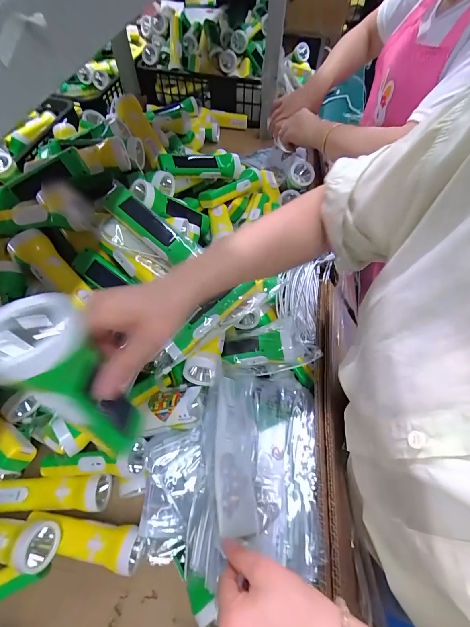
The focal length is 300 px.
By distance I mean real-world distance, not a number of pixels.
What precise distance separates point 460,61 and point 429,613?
61.4cm

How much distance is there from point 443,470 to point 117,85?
43.74 inches

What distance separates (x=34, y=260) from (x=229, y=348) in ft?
0.979

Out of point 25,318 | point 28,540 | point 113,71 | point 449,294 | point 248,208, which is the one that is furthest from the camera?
point 113,71

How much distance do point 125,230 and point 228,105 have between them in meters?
0.741

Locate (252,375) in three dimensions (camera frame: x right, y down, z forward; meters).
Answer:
(0.026, 0.094, 0.454)

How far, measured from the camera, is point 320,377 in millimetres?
432

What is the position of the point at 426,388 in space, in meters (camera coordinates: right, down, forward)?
(0.135, 0.053, 0.208)

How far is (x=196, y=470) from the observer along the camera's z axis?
16.03 inches

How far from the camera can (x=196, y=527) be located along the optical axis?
374 mm

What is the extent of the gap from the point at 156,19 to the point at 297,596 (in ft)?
4.094

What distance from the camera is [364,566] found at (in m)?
0.340

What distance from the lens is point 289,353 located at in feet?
1.442

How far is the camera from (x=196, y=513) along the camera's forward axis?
0.385m

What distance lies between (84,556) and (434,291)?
0.513 metres

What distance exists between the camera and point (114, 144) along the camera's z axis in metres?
0.471

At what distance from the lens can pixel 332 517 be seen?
34.9 cm

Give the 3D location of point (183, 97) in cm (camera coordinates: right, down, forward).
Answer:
(-15.7, -65.6, 90.1)

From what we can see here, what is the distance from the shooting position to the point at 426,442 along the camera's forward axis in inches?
7.85

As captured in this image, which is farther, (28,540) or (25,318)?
(28,540)

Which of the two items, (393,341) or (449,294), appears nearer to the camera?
(449,294)

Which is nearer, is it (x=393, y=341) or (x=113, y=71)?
(x=393, y=341)

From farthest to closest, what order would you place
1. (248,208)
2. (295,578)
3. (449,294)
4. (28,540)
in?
1. (248,208)
2. (28,540)
3. (295,578)
4. (449,294)
